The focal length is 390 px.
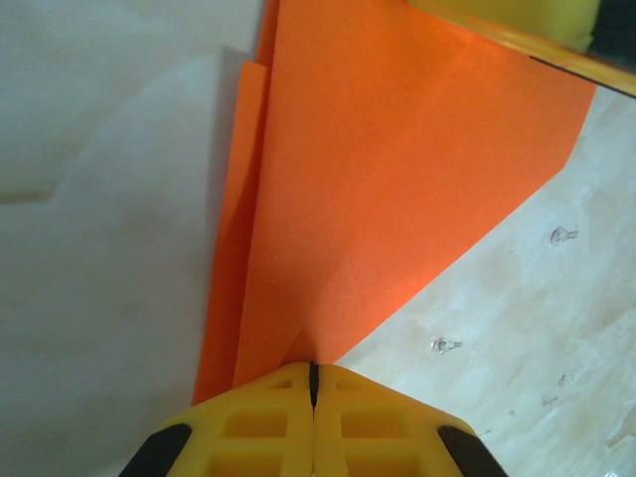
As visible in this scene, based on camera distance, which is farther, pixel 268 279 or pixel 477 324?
pixel 477 324

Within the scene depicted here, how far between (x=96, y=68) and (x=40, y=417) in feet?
0.202

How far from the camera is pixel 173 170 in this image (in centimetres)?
6.7

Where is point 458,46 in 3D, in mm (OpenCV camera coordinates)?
(32, -42, 83)

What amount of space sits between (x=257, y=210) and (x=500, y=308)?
3.50 inches

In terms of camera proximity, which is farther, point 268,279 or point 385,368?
point 385,368

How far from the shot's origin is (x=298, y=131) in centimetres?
7.3

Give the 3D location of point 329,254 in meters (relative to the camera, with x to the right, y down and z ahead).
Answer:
(0.004, 0.003, 0.086)

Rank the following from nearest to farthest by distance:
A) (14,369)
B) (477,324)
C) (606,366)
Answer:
(14,369) → (477,324) → (606,366)

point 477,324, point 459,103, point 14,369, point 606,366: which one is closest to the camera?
point 14,369

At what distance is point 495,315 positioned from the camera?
12.3 cm

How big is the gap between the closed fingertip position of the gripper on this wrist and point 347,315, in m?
0.018

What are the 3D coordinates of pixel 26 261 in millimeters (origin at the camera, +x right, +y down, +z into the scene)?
(-45, 3, 61)

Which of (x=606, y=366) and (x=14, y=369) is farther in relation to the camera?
(x=606, y=366)

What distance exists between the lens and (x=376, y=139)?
0.081m

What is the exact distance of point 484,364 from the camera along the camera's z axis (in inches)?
5.06

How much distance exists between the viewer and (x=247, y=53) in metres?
0.066

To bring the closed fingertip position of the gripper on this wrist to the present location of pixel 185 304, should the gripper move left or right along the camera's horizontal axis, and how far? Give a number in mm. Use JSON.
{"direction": "left", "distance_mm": 25}

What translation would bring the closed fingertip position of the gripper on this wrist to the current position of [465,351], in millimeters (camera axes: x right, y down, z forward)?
(47, 0, 28)

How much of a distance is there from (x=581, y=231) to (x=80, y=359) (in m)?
0.147

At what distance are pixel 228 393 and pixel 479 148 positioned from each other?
8.0cm

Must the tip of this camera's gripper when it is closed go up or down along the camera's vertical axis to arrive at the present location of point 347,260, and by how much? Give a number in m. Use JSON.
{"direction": "up", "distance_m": 0.030}

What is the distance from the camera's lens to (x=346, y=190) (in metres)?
0.082

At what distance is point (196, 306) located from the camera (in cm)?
7.7

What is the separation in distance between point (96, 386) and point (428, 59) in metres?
0.092

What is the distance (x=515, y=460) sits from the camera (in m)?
0.162

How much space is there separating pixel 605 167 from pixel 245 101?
120 mm
